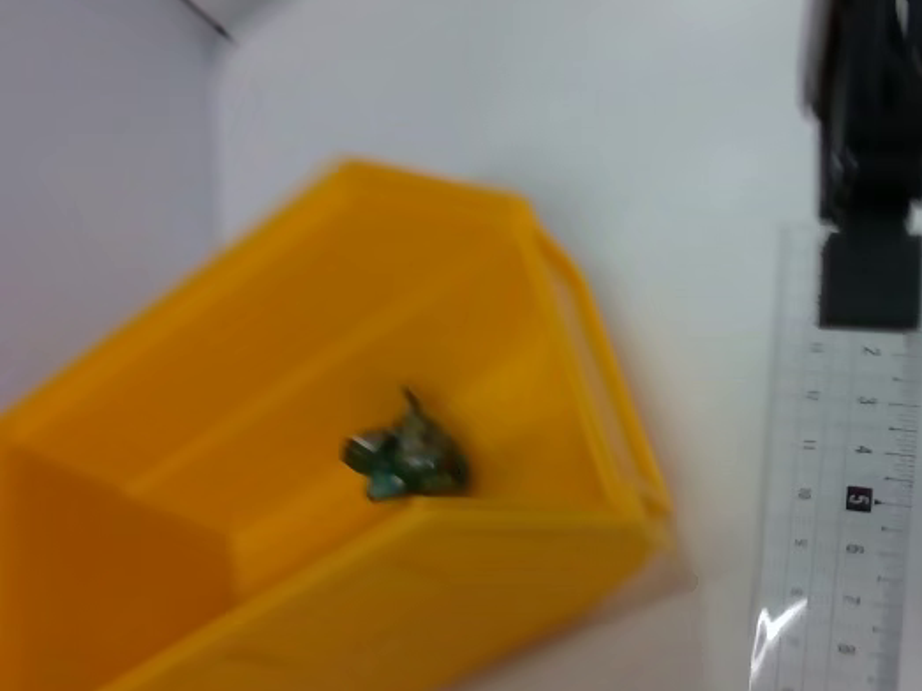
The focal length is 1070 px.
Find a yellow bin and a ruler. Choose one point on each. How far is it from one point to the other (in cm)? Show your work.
Yellow bin: at (147, 501), depth ~ 44.8 cm
Ruler: at (829, 600), depth ~ 33.8 cm
Offset across the image ~ 25.5 cm
Depth offset = 44.8 - 33.8 = 11.0 cm
Total distance = sqrt(offset across the image**2 + depth offset**2) = sqrt(25.5**2 + 11.0**2) = 27.8 cm
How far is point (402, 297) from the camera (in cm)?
40.0
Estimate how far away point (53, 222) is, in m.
0.493
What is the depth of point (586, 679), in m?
0.372
